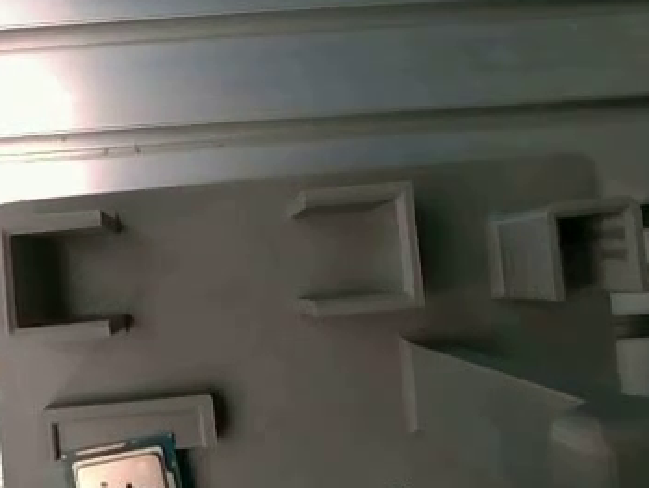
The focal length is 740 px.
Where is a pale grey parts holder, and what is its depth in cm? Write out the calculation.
Location: (551, 251)
Edge pixels: (490, 259), (643, 243)
Span in pixels = sqrt((643 - 490)^2 + (259 - 243)^2) = 154 px
Physical span ≈ 4.9 cm
Distance from the camera = focal length * physical span / span in pixels = 740 * 4.9 / 154 = 23.5 cm
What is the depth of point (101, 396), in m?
0.251
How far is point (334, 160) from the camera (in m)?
0.264
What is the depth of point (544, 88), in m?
0.265
